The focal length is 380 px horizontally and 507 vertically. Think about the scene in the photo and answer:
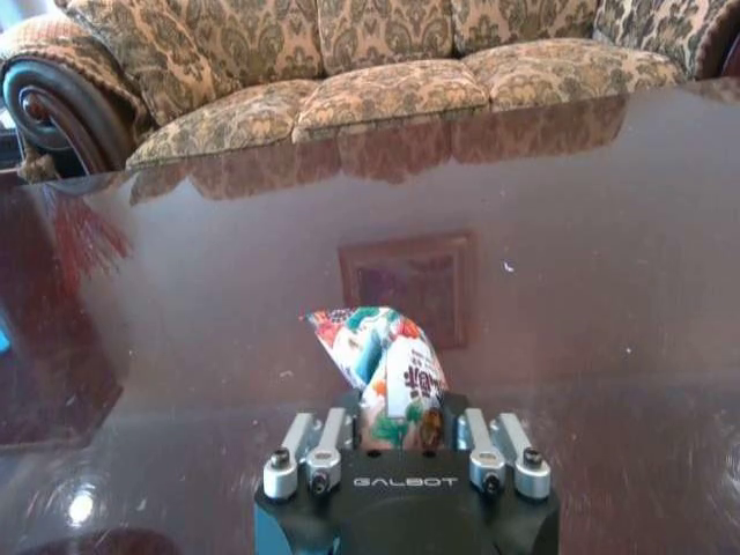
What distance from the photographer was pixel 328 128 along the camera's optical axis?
103.5 centimetres

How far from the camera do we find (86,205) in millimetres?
661

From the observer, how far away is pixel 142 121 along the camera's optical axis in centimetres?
119.2

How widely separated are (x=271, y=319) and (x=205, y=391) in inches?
3.02

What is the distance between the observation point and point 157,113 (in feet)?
3.94

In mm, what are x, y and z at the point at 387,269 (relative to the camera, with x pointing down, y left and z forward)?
(-10, -16, 382)

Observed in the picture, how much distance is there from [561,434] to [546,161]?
1.226ft

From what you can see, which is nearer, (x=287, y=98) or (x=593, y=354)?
(x=593, y=354)

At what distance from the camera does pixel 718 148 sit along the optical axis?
47.6 centimetres

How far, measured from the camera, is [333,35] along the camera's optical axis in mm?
1499

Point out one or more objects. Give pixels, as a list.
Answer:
- colourful wrapper [385, 364]

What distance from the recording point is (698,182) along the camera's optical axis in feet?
1.38

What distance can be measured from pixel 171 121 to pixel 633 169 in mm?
1246

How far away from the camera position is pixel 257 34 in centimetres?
150.5

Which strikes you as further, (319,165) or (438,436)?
(319,165)

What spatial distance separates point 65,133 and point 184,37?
471mm

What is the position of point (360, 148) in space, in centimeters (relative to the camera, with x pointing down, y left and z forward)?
(-17.8, 2.1, 66.0)

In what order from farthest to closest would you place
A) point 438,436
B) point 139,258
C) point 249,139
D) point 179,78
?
point 179,78
point 249,139
point 139,258
point 438,436
